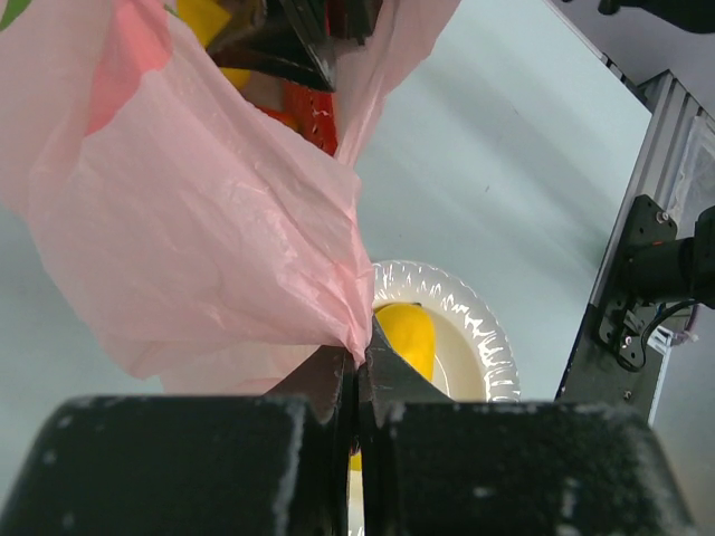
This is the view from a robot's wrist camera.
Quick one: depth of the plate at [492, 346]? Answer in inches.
Somewhere near 14.1 inches.
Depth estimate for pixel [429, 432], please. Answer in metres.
I'd estimate 0.033 metres.
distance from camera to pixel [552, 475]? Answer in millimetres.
It's about 31 millimetres away.
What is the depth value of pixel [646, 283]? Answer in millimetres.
Somewhere near 456 millimetres.
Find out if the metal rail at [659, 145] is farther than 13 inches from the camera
Yes
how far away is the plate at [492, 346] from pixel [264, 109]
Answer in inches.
Around 10.4 inches, point to point.
